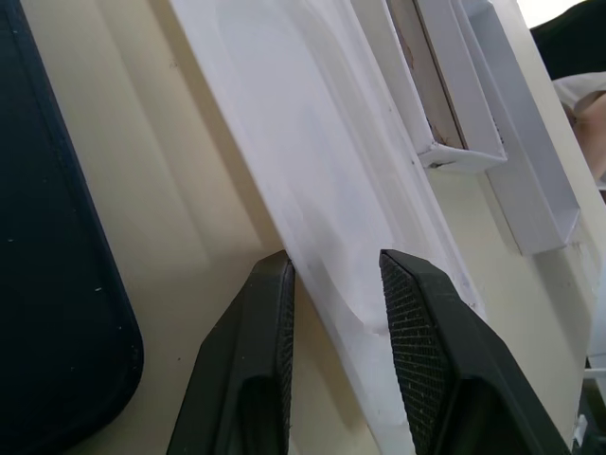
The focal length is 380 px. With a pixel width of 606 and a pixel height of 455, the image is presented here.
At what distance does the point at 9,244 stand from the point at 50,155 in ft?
0.062

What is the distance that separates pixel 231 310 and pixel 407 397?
0.141 ft

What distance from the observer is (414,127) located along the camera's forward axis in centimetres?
16.9

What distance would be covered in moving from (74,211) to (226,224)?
3.7 centimetres

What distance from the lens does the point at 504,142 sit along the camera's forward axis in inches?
10.46

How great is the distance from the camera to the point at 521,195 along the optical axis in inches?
10.26

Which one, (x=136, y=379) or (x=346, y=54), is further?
(x=346, y=54)

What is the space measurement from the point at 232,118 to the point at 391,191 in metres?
0.080

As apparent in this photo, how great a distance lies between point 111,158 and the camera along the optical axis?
0.085 metres

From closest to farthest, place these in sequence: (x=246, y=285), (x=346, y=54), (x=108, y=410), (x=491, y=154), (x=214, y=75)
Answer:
(x=108, y=410), (x=246, y=285), (x=214, y=75), (x=346, y=54), (x=491, y=154)

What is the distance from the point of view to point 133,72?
0.319 ft

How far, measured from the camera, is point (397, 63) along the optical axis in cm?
16.9

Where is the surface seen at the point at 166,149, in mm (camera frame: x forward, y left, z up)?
(97, 36, 21)

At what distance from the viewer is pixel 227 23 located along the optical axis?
12.4 cm

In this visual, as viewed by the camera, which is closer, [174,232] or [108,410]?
[108,410]

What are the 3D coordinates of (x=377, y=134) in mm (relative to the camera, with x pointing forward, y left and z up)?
(154, -30, 39)

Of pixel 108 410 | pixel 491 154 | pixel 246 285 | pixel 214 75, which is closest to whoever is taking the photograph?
pixel 108 410

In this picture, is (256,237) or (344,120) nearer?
(256,237)

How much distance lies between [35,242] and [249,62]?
0.089 meters

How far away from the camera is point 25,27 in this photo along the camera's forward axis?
0.255 feet

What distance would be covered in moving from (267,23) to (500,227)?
7.78 inches

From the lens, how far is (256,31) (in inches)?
5.42

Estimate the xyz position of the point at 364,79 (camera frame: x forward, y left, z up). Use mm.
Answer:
(159, -26, 64)
